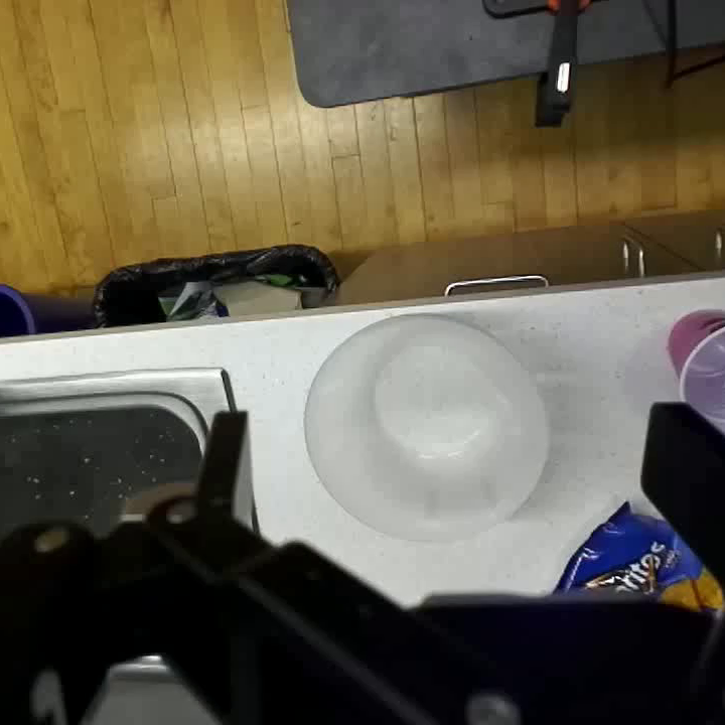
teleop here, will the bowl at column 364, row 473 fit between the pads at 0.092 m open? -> no
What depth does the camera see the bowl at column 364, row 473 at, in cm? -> about 69.8 cm
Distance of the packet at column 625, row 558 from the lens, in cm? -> about 66.5 cm
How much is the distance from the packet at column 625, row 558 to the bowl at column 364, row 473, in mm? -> about 246 mm
